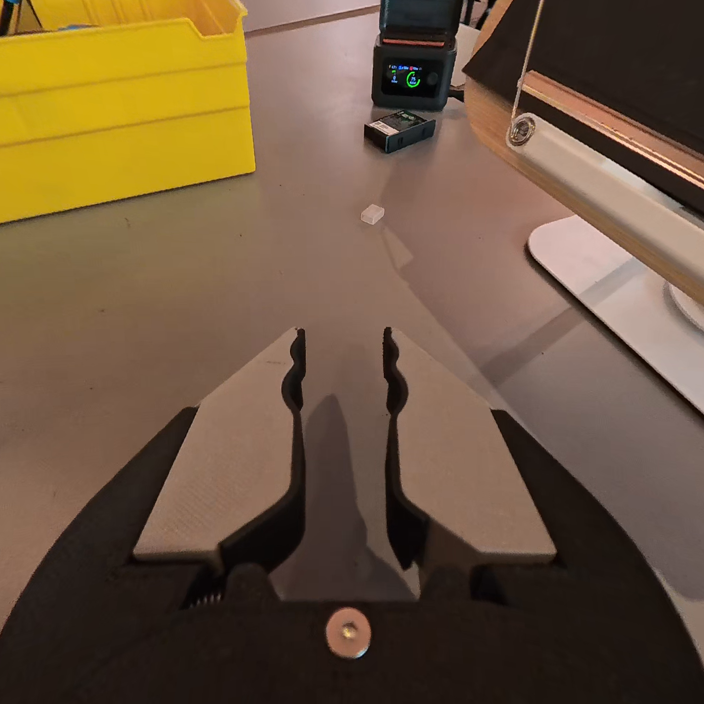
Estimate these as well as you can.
If I'm looking through this camera, how far away is the lit screen @ (414, 62)? Somewhere near 0.369 meters.
Say the depth of the small black block @ (399, 130). It's about 0.350 meters away.
What's the camera depth reading for the point at (145, 34)? 0.228 meters.
Distance from camera: which is greater, the yellow bin @ (75, 107) or the point at (83, 465)? That's the yellow bin @ (75, 107).
Please report the distance between the lens and the point at (11, 271). About 0.252 meters.
which one closer to camera, the point at (287, 576) or the point at (335, 233)? The nearer one is the point at (287, 576).
